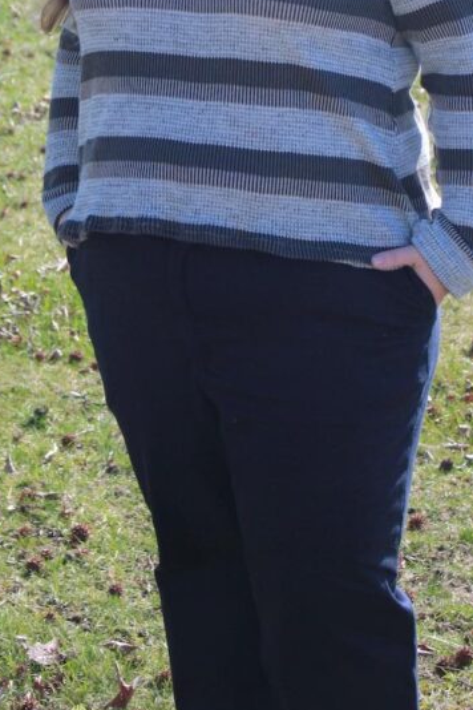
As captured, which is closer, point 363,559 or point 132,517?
point 363,559

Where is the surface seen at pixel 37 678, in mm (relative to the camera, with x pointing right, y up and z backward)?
(-508, -826, -4350)

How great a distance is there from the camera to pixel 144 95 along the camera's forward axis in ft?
9.98

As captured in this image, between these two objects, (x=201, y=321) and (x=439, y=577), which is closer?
(x=201, y=321)

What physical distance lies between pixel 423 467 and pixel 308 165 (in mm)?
2554

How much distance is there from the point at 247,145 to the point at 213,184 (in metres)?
0.09

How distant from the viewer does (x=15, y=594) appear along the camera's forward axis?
4744 mm

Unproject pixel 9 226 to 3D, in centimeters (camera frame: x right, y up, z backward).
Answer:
(-99, 56, -735)

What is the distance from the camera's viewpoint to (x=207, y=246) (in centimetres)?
300

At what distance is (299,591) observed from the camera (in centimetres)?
313

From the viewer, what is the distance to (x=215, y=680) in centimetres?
345

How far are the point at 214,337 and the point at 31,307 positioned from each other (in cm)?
363

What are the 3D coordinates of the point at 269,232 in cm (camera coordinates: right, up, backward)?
(6, 22, -295)

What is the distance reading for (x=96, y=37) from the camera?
3.12m

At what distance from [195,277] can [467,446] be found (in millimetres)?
2641

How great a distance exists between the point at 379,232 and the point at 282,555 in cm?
62

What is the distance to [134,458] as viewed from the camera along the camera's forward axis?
3.28 meters

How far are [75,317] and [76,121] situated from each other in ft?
9.94

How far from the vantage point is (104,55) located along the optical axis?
10.2ft

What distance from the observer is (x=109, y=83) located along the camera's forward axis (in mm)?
3105
